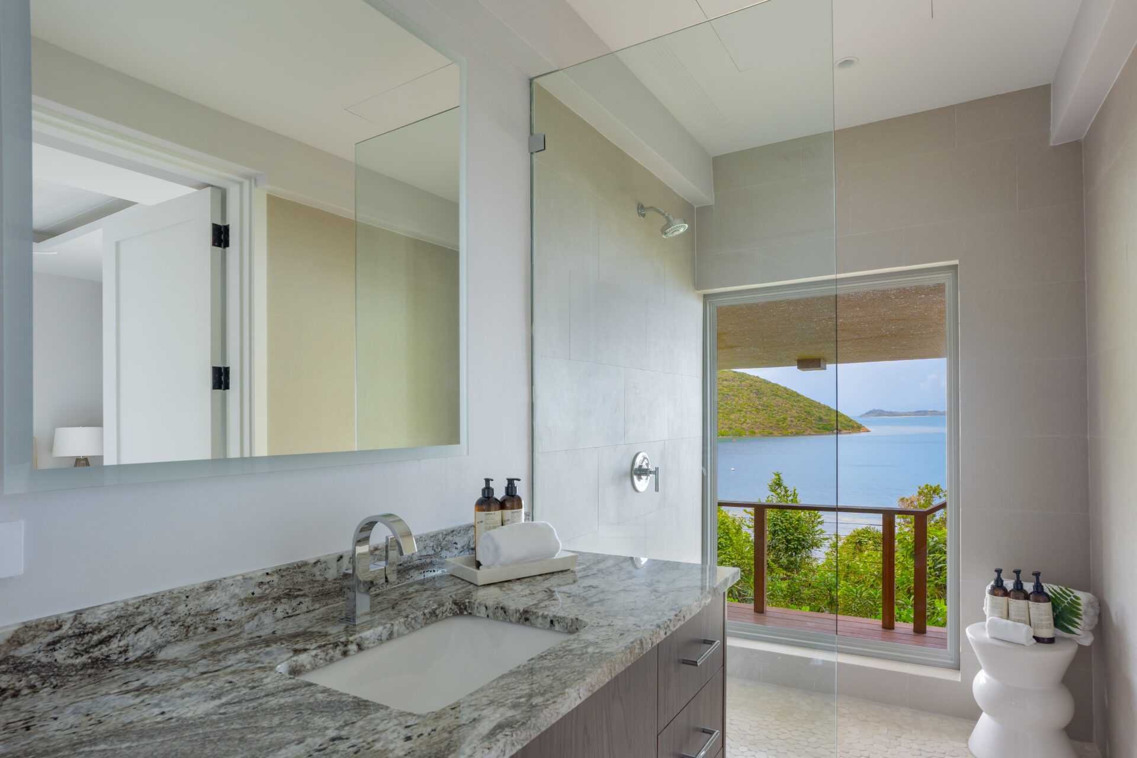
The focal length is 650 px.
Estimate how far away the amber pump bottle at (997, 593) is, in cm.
247.1
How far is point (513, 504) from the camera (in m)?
1.499
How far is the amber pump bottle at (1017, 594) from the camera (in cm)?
241.6
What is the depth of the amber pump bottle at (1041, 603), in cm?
236.3
